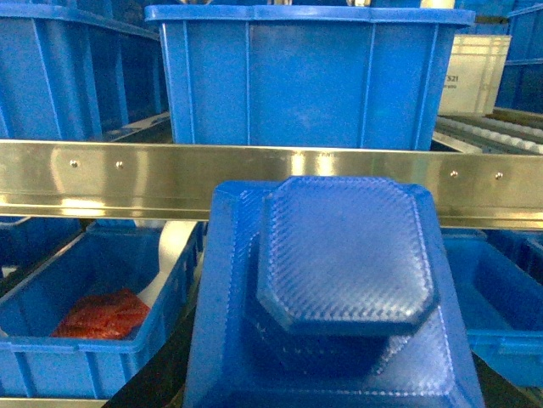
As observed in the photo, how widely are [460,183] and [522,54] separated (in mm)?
1054

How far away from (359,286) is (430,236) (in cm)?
1.7

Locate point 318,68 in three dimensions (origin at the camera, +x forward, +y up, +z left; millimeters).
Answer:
(378, 159, -43)

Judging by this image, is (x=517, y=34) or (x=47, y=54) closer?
(x=47, y=54)

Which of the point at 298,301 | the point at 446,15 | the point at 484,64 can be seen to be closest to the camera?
the point at 298,301

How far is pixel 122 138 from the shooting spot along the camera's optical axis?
1.437ft

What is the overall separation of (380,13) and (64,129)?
1.262ft

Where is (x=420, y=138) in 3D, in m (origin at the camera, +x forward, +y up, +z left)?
(0.410, 0.088, -0.168)

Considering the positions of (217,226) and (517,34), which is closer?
(217,226)

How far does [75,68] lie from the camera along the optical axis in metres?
0.40

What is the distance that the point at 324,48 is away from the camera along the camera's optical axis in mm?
370

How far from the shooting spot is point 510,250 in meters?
1.16

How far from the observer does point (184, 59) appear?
1.228 ft

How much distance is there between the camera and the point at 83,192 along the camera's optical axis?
0.42 metres

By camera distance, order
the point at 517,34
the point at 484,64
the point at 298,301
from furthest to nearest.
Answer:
1. the point at 517,34
2. the point at 484,64
3. the point at 298,301

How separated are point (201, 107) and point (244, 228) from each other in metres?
0.36

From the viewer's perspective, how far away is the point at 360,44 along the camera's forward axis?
1.206 ft

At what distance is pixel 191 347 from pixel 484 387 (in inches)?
2.15

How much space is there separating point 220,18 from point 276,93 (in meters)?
0.09

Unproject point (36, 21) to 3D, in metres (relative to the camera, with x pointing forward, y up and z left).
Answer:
(0.364, 0.203, 0.258)

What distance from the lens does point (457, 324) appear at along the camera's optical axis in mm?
65

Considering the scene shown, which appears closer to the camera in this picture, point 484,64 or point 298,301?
point 298,301

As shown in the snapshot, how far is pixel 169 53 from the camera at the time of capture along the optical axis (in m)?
0.37
